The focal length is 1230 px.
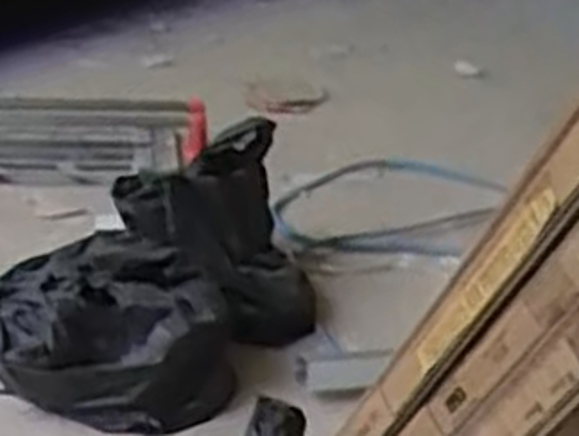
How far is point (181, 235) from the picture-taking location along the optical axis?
129.8 cm

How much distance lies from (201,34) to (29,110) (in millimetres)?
418

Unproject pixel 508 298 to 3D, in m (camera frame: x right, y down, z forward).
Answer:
(0.152, 0.056, 0.884)

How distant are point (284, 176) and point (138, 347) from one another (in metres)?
0.588

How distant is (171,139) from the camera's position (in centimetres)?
164.6

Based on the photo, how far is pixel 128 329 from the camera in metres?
1.136

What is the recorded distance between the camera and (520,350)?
88.2 centimetres

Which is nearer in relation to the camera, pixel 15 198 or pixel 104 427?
pixel 104 427

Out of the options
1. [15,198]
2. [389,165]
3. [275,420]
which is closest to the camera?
[275,420]

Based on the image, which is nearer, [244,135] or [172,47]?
[244,135]

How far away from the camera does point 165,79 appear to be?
1.994m

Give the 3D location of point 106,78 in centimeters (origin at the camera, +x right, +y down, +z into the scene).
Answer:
(-26.0, -19.9, 173.9)

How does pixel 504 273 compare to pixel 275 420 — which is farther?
pixel 275 420

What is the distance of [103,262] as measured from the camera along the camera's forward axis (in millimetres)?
1168

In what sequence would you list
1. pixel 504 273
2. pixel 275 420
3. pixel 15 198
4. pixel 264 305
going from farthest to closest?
pixel 15 198, pixel 264 305, pixel 275 420, pixel 504 273

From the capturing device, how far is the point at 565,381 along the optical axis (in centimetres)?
82.6

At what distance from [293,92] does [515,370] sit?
104.9 cm

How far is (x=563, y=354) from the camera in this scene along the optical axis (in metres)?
0.820

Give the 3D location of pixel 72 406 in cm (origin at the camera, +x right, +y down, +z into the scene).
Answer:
(-20.4, 17.8, 115.2)

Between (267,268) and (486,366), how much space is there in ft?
1.457

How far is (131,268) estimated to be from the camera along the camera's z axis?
1172 mm

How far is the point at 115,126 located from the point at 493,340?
0.844 meters

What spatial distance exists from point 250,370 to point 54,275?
233 millimetres
